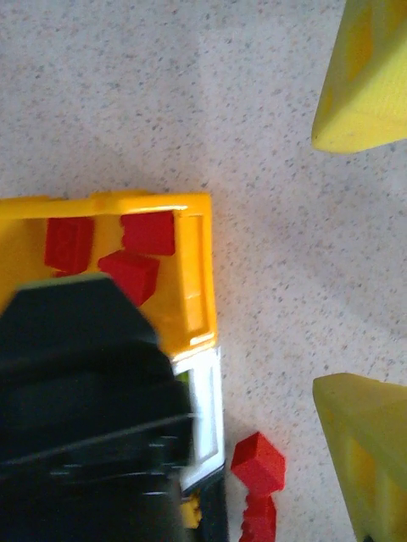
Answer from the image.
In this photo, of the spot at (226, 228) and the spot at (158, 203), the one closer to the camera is the spot at (158, 203).
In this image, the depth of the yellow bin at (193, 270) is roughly 242 millimetres.
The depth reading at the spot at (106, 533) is 77 millimetres.
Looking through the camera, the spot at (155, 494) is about 90 millimetres away.
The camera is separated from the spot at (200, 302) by 250 millimetres.
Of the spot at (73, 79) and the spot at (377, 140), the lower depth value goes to the spot at (377, 140).
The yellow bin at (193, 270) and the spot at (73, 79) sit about 183 millimetres from each other.
